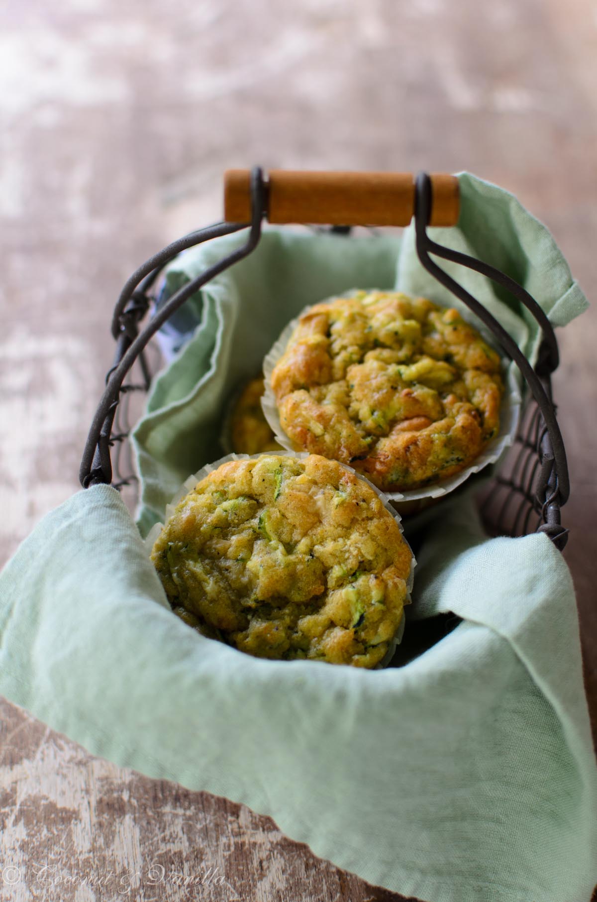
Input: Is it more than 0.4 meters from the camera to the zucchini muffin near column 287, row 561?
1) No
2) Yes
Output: 1)
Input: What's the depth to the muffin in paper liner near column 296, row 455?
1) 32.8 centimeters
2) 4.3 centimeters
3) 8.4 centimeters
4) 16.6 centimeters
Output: 1)
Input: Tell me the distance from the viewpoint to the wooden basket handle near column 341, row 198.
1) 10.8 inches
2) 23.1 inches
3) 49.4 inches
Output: 1)
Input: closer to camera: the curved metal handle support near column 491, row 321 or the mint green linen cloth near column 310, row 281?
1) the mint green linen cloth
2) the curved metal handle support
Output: 2)
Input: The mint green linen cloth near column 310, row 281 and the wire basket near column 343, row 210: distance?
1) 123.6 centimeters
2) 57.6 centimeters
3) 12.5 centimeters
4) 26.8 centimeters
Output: 3)
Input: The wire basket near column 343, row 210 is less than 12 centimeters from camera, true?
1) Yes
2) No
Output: 2)
